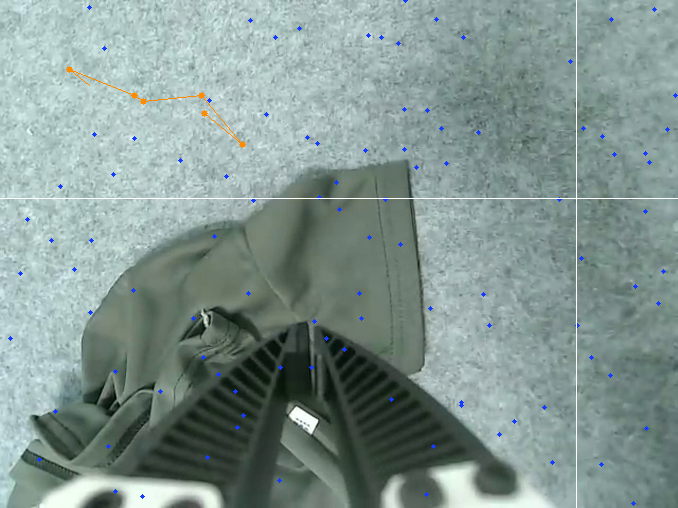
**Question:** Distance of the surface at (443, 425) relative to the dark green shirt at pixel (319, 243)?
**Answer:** Around 18.5 cm, point to point.

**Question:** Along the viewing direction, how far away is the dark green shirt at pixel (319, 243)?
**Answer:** 26.4 cm from the camera.

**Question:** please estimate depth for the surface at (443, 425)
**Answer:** Close to 8.5 cm.

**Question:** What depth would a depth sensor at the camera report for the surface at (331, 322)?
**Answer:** Maybe 26.4 cm.

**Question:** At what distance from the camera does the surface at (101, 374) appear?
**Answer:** 28.4 cm or so.

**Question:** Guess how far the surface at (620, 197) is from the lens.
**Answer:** The depth is 24.2 cm.

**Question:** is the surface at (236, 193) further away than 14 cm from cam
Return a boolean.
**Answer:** true

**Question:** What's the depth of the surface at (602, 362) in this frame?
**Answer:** It's 24.6 cm away.

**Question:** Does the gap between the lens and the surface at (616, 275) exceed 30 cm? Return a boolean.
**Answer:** false

